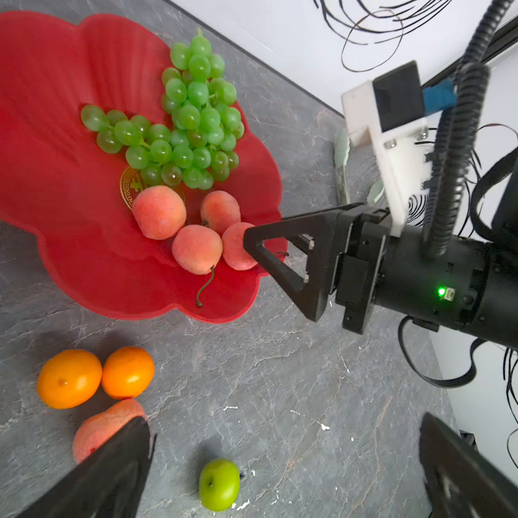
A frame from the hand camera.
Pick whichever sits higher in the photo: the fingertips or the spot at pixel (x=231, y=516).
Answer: the fingertips
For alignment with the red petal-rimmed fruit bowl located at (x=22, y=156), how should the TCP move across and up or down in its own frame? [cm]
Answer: left 17.2 and up 6.0
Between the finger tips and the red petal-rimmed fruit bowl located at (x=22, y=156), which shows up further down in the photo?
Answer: the finger tips
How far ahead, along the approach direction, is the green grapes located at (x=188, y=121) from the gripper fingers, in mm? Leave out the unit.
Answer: 213
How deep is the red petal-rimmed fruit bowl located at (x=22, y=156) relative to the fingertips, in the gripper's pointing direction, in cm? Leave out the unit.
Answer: 13.6
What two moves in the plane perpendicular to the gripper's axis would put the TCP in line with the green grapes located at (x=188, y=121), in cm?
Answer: left 8.4 and up 7.6
